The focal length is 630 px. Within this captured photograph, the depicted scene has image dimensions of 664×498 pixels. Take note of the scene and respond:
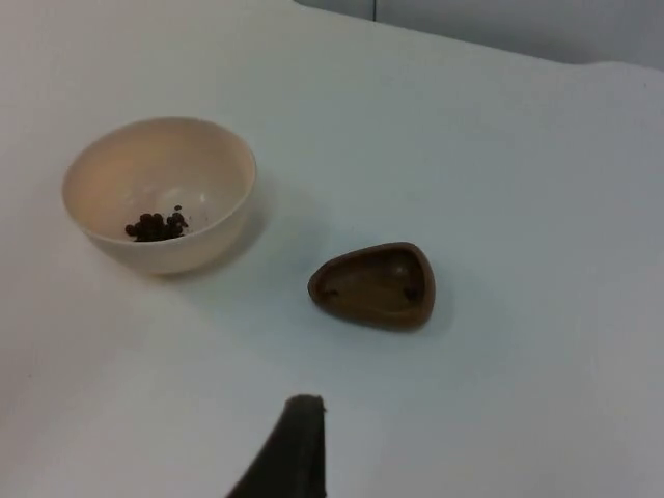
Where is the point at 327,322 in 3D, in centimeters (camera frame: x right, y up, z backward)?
(-0.3, -4.2, -47.6)

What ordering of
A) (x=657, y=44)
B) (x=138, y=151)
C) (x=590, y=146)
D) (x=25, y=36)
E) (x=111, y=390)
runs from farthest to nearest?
(x=25, y=36), (x=657, y=44), (x=590, y=146), (x=138, y=151), (x=111, y=390)

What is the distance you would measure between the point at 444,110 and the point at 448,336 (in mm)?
282

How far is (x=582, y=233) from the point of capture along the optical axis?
533 millimetres

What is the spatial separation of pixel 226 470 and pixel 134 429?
2.77 inches

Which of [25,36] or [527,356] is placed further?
[25,36]

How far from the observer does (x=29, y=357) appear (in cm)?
46.0

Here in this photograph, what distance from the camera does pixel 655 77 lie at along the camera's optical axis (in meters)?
0.69

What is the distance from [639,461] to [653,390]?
56mm

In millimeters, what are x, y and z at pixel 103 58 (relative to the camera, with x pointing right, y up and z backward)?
(-256, 235, -719)

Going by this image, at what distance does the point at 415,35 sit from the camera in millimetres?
747

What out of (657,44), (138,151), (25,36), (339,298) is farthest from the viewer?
(25,36)

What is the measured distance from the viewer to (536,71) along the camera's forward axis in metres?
0.69

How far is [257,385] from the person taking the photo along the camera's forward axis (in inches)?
17.37

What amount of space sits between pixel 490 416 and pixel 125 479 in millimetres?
239

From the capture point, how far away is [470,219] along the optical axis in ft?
1.79

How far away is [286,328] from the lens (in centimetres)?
47.3

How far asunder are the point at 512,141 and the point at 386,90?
146 mm

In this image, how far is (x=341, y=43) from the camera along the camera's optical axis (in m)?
0.74

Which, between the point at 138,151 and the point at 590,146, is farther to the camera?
the point at 590,146

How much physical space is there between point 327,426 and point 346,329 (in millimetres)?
80

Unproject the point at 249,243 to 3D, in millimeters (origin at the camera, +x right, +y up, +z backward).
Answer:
(-68, 20, -531)

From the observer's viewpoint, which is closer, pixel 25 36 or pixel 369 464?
pixel 369 464
